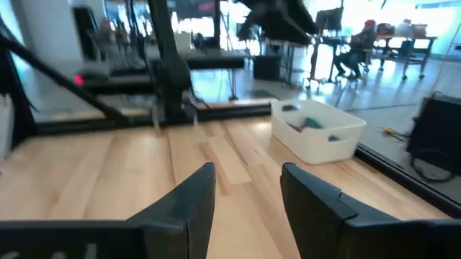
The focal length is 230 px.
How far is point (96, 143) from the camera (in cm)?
54.3
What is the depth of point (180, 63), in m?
0.61
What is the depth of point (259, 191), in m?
0.40
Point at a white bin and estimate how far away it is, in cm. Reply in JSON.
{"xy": [318, 150], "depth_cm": 46.3}
